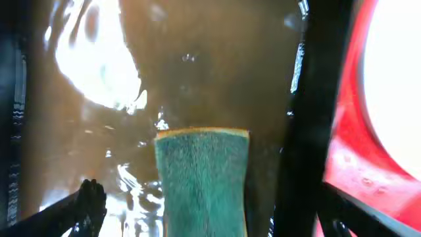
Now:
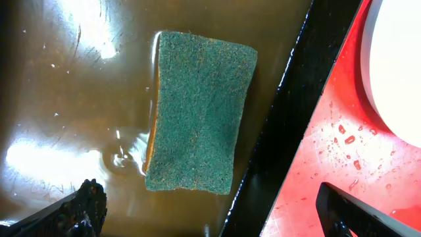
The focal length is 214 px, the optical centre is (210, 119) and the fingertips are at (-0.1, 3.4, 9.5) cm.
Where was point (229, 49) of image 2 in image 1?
[218, 141]
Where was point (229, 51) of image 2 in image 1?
[219, 144]
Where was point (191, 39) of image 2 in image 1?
[184, 140]
